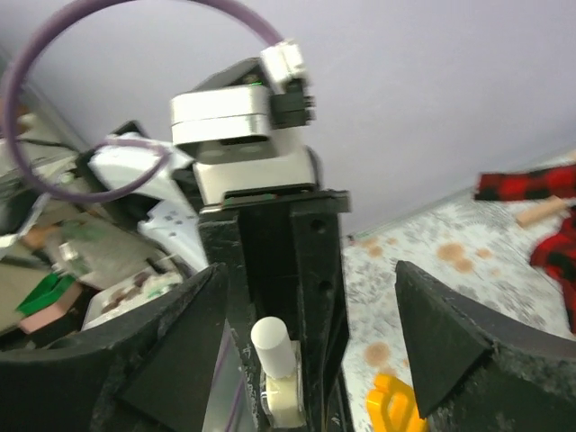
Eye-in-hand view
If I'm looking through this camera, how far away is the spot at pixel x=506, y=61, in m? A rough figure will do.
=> I'd say 0.69 m.
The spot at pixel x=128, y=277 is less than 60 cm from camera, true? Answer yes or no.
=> No.
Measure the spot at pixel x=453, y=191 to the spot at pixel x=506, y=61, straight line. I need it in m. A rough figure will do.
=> Somewhere around 0.26 m.
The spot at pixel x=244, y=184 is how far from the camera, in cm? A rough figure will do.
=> I'd say 21 cm.
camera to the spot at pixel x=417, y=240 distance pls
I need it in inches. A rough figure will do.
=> Estimated at 28 in.
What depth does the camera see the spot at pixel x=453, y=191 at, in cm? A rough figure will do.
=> Around 80 cm.
